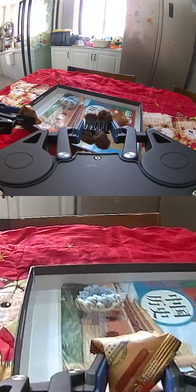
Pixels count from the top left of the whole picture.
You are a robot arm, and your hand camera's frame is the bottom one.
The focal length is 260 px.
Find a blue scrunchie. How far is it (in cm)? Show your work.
Pixel: (99, 298)
Opposite edges: (75, 299), (121, 296)
Apparent size = √((121 - 75)² + (299 - 296)²) = 46 px
Physical size ≈ 5.8 cm
Depth = focal length × physical size / apparent size = 260 × 5.8 / 46 = 32.8 cm
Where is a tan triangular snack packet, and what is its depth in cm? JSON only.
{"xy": [137, 366], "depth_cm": 13.9}
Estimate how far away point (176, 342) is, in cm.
14.7
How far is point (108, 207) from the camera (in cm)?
135.7
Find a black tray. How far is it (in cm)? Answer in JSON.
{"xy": [22, 327], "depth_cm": 25.7}
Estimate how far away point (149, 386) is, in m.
0.137
